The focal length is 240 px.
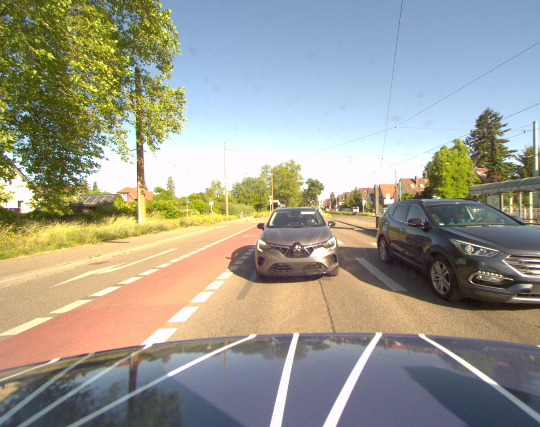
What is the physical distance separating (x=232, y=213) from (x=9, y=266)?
30.4 metres

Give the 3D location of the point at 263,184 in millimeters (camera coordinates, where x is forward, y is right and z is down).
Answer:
(66249, -1206, -7863)

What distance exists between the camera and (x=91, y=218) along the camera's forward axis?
80.7 feet

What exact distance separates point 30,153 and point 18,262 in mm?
10605

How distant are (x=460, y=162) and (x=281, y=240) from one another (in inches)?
1793

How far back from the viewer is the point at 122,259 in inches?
374

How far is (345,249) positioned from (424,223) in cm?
455

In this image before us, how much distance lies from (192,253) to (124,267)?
2.36 metres

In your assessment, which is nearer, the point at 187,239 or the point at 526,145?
the point at 187,239

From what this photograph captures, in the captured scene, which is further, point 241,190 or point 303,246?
point 241,190

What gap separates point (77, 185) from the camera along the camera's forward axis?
45.1 ft

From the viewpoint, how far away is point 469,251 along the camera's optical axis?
320cm

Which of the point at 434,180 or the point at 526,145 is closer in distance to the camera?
the point at 434,180

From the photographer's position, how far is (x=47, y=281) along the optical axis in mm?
7127

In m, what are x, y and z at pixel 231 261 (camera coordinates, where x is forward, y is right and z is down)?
(8.10, -1.17, 1.55)

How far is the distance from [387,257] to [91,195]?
40.0m

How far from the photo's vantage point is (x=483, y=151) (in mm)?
59097

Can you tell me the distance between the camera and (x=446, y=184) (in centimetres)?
3594

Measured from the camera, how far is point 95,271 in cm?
795

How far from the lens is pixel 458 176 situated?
118ft

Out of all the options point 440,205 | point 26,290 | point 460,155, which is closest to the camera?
point 26,290

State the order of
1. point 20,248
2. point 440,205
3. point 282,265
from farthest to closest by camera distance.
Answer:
point 440,205
point 20,248
point 282,265

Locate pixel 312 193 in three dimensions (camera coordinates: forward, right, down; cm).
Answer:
(6097, 1121, -515)
